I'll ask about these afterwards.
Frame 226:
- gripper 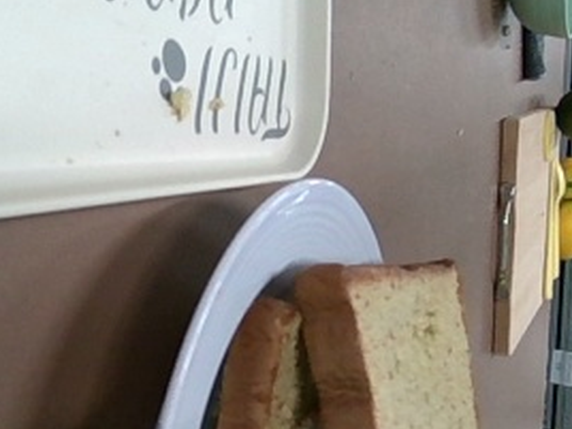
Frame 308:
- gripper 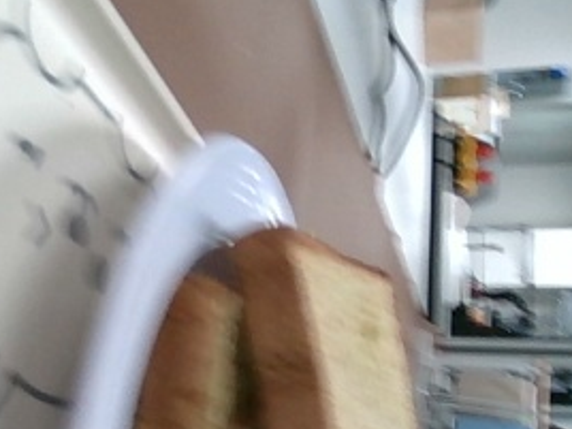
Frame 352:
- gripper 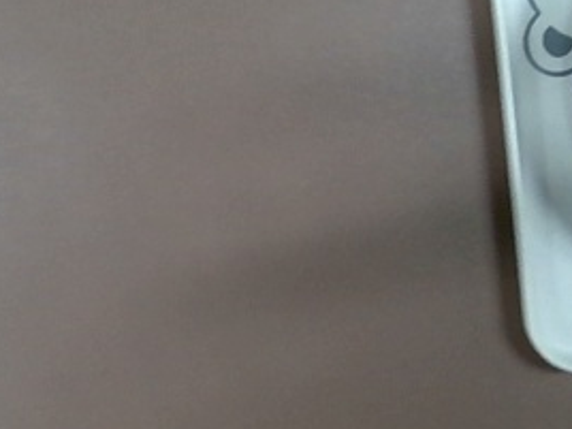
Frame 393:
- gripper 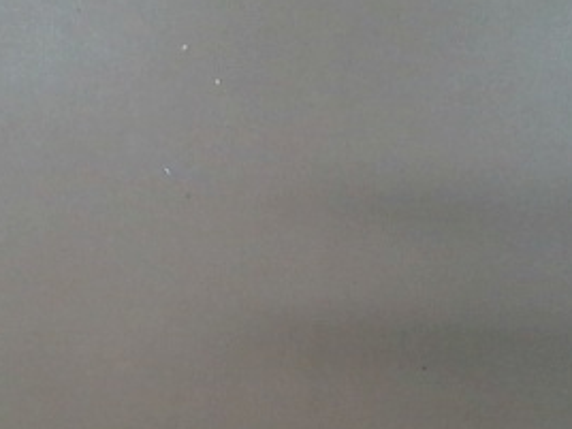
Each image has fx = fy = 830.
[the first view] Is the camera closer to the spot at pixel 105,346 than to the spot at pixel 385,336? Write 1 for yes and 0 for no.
1
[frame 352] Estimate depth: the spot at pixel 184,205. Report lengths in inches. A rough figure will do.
Close to 16 in.
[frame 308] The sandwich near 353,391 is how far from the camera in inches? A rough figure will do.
9 in, roughly.
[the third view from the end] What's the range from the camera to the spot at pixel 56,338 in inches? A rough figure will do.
Estimated at 8 in.
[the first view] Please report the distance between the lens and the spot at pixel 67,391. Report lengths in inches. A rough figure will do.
The spot at pixel 67,391 sits about 9 in away.
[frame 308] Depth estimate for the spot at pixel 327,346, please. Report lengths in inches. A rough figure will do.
Roughly 8 in.
